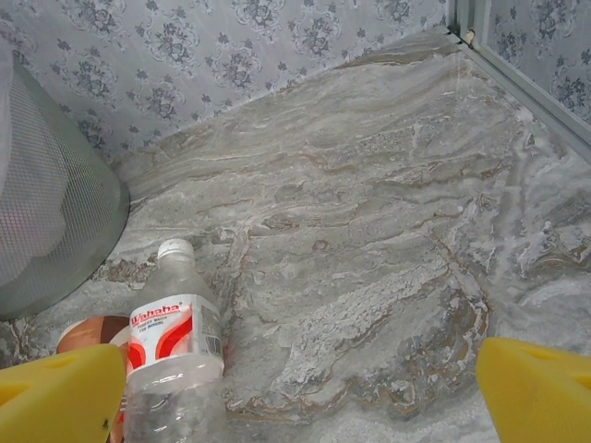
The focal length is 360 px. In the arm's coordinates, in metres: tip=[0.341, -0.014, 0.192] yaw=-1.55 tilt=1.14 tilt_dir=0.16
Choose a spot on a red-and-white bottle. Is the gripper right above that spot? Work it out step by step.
Red-and-white bottle: at (171, 341)
Going straight down, the gripper lands: below the image
Offset right in the image ~ -0.127 m
Offset up in the image ~ 0.061 m
Image right, in the arm's axes = (cos(yaw), sin(yaw)) = (cos(-1.55), sin(-1.55)) = (0.021, -1.000)
Image up, in the arm's axes = (-sin(yaw), cos(yaw)) = (1.000, 0.021)
Move = offset right * image right + offset up * image up = -0.127 * (0.021, -1.000) + 0.061 * (1.000, 0.021) = (0.058, 0.128) m
Target = tip + move = (0.341, -0.014) + (0.058, 0.128) = (0.399, 0.114) m
Distance to move = sqrt(0.058**2 + 0.128**2) = 0.141 m
Lined up (within 0.02 m)? 0.141 >= 0.02, so no
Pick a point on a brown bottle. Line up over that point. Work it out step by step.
Brown bottle: at (88, 332)
Going straight down, the gripper lands: below the image
Offset right in the image ~ -0.198 m
Offset up in the image ~ 0.074 m
Image right, in the arm's axes = (cos(yaw), sin(yaw)) = (cos(-1.55), sin(-1.55)) = (0.021, -1.000)
Image up, in the arm's axes = (-sin(yaw), cos(yaw)) = (1.000, 0.021)
Move = offset right * image right + offset up * image up = -0.198 * (0.021, -1.000) + 0.074 * (1.000, 0.021) = (0.070, 0.200) m
Target = tip + move = (0.341, -0.014) + (0.070, 0.200) = (0.411, 0.186) m
Distance to move = sqrt(0.070**2 + 0.200**2) = 0.212 m
Lined up before moving (within 0.02 m)? 0.212 >= 0.02, so no
